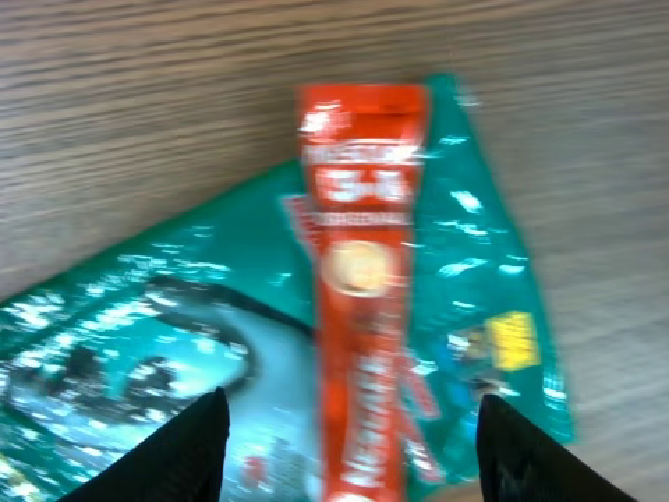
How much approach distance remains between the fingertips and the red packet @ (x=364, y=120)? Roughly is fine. About 0.05 m.
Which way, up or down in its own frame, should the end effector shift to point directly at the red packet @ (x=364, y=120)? Up.
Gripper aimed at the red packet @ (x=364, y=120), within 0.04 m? Nope.
